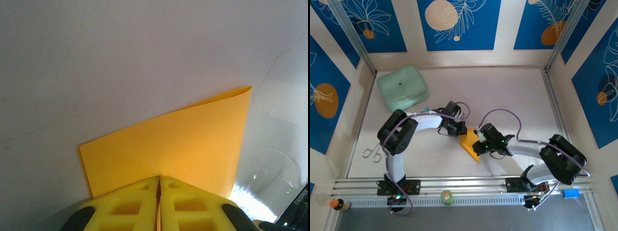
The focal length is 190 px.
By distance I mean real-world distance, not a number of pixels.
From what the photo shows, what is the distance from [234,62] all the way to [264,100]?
0.172 ft

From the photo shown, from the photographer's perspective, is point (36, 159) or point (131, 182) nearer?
point (36, 159)

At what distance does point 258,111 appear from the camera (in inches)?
5.20

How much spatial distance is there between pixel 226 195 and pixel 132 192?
0.339ft

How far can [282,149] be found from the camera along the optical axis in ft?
0.635

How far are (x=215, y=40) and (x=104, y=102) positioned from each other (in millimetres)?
56

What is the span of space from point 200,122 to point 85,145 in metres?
0.057

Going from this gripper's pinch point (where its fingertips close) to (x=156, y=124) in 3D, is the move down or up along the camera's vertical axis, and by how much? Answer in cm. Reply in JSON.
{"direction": "up", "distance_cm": 3.1}

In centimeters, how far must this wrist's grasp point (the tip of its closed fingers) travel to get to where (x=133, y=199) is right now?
2.5

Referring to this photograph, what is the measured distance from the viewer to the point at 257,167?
6.64 inches

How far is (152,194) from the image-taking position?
0.072 m

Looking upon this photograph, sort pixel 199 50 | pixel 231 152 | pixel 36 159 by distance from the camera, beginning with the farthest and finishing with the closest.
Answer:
pixel 231 152 → pixel 199 50 → pixel 36 159

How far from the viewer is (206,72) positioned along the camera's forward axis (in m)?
0.087

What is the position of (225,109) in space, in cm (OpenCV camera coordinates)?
(3.9, -0.3, 10.5)

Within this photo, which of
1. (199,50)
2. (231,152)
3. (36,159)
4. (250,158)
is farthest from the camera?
(250,158)

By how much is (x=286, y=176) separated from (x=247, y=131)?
0.169 m

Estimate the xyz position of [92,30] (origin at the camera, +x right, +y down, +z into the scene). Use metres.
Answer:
(-0.017, -0.024, 0.053)

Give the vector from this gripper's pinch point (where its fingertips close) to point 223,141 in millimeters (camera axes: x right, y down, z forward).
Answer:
(41, -19, 22)

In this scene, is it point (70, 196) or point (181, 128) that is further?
point (181, 128)

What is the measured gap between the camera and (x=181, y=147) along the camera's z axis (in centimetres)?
9.4

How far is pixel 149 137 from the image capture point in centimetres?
7.9

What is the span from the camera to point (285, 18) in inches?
4.38

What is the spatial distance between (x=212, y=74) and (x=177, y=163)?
4.8 centimetres

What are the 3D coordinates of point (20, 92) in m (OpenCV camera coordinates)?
(-0.034, -0.006, 0.048)

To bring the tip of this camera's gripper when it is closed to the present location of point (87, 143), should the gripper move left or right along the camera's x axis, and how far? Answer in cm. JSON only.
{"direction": "left", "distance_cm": 2.4}

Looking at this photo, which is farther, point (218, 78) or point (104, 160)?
point (218, 78)

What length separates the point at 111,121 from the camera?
67 millimetres
